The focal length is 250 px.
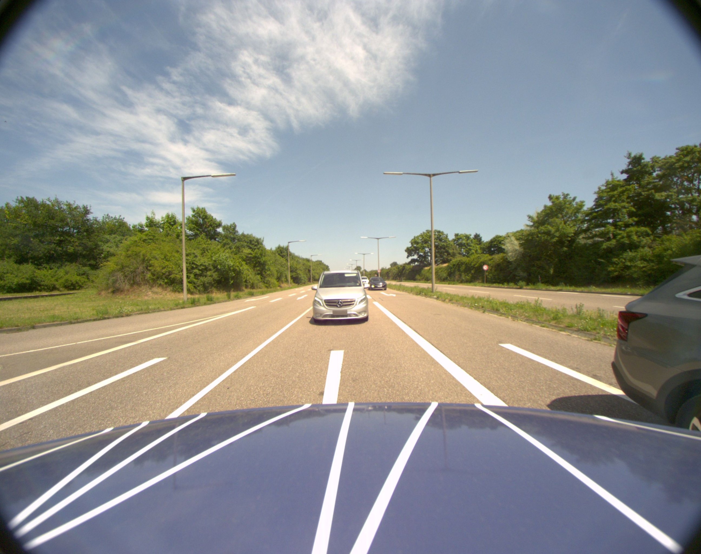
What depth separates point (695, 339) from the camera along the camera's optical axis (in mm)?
1753

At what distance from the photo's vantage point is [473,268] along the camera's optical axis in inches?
1503

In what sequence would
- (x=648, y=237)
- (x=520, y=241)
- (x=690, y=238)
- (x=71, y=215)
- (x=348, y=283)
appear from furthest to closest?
(x=71, y=215)
(x=520, y=241)
(x=648, y=237)
(x=690, y=238)
(x=348, y=283)

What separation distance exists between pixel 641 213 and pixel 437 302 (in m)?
18.6

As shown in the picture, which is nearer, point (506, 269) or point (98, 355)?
point (98, 355)

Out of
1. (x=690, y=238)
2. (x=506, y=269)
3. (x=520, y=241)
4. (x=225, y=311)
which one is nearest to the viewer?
(x=225, y=311)

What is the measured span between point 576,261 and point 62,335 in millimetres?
32835

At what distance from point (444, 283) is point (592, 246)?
65.0 ft

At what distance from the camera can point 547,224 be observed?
22.7m

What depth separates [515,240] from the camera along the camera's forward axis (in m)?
26.9

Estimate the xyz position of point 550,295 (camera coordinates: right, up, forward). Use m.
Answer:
(13.05, -1.05, 16.19)

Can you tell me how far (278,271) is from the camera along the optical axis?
149 feet

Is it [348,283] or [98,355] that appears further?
[348,283]

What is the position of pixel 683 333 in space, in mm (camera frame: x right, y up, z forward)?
(2461, -401, 1830)

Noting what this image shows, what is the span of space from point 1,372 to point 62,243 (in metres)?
50.1

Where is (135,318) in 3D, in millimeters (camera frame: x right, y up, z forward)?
(-10789, -1928, 12266)

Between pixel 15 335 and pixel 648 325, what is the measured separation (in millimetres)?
16356

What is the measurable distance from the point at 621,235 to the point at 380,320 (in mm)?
22093

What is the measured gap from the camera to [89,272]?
35583 millimetres

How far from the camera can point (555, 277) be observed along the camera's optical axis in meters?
23.1

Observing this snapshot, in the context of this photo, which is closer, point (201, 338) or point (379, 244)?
point (201, 338)

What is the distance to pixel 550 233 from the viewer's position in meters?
22.6

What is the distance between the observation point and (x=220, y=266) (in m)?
24.7
